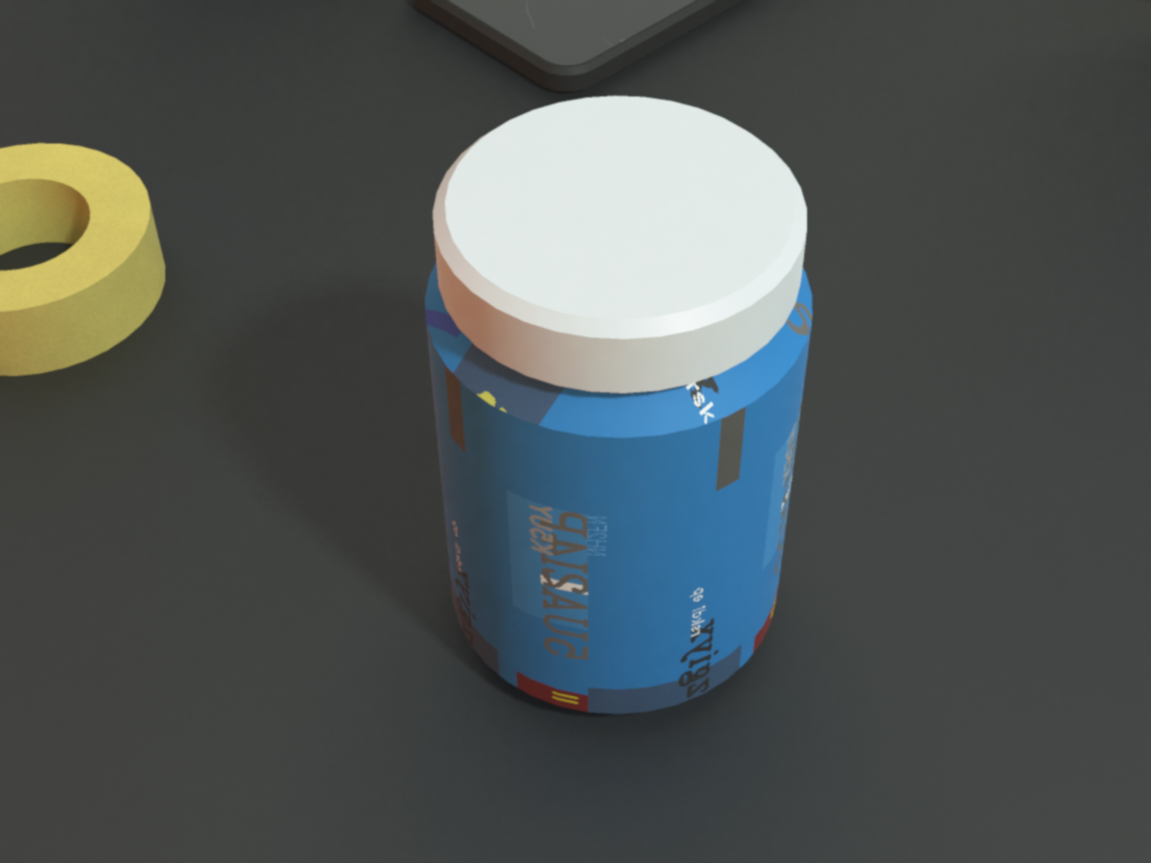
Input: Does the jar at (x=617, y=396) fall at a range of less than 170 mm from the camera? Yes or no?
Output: no
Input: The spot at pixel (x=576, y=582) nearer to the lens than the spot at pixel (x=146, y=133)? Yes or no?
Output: yes
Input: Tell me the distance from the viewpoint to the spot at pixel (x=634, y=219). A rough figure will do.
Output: about 260 mm
